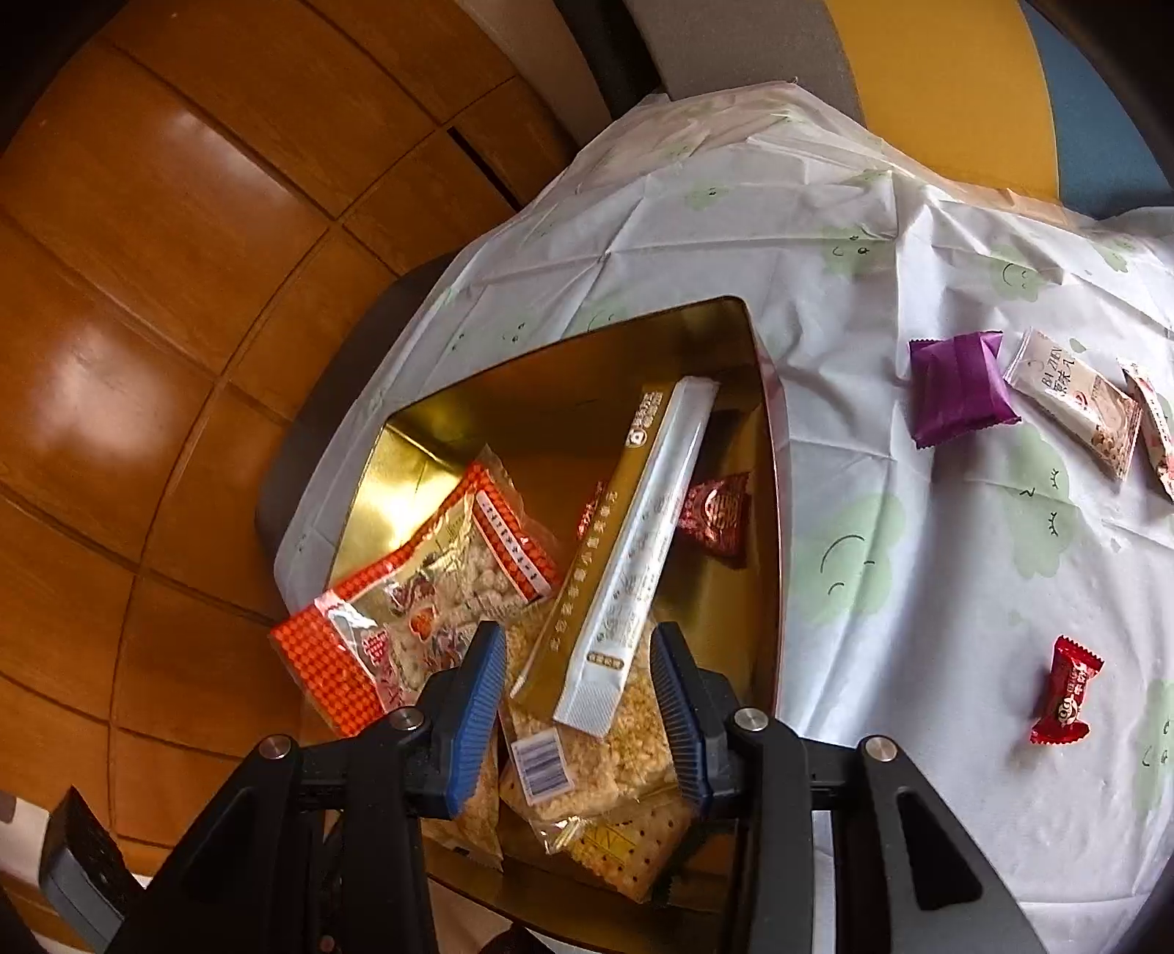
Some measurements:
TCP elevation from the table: 0.077 metres
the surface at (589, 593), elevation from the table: 0.042 metres
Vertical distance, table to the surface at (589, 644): 0.044 metres
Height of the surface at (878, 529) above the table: 0.000 metres
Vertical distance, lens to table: 0.189 metres
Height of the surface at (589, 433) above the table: 0.000 metres
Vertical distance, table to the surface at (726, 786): 0.112 metres
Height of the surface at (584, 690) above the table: 0.044 metres
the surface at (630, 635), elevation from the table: 0.042 metres
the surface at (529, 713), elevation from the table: 0.041 metres
